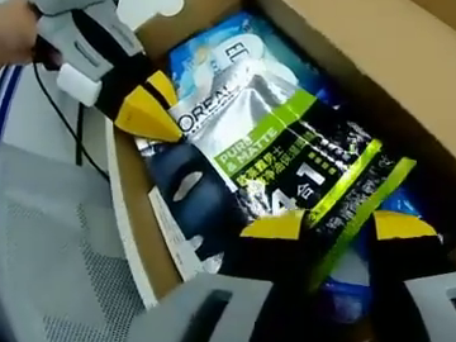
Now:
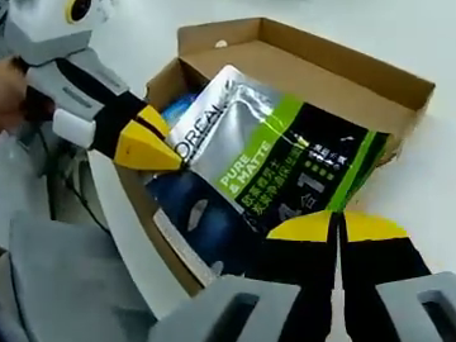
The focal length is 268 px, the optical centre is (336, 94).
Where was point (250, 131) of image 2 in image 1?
moved
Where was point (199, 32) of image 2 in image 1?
out of view
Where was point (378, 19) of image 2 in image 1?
out of view
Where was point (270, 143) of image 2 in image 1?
moved
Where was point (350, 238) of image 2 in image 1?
on the gripper
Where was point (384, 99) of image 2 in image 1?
out of view
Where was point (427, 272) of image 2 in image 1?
on the gripper
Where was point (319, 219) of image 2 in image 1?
on the gripper
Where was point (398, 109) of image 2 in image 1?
out of view
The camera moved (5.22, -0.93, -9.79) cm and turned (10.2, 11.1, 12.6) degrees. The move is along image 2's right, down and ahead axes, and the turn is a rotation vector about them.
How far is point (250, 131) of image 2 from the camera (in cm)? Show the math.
Match in image 1: it moved, so can't triangulate
Depth by eye ≈ 16.5 cm
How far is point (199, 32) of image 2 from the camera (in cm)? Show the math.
Match in image 1: out of view, so can't triangulate
Depth by eye ≈ 33.7 cm
